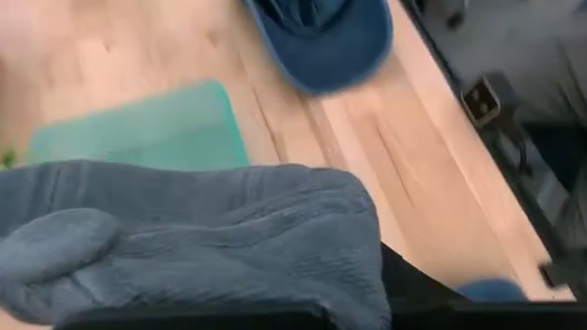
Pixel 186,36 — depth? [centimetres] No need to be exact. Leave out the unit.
46
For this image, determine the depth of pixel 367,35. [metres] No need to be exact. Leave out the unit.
0.44
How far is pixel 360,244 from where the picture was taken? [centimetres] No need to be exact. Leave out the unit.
8
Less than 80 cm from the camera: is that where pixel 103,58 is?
yes
